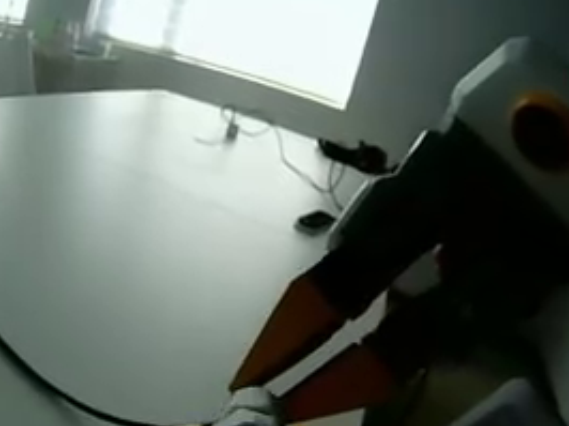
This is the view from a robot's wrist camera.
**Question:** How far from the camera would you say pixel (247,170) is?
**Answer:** Maybe 1.177 m.

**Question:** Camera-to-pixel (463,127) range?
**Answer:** Roughly 0.168 m from the viewpoint.

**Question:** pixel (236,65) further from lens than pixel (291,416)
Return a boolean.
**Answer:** True

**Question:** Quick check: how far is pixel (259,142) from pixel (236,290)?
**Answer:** Estimated: 1.026 m.

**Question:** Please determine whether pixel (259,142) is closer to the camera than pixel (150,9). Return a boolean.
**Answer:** True

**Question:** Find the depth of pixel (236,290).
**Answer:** I'd estimate 0.586 m.

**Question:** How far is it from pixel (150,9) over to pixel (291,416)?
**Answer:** ~2.926 m

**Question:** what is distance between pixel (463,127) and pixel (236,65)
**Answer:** Just about 2.532 m.

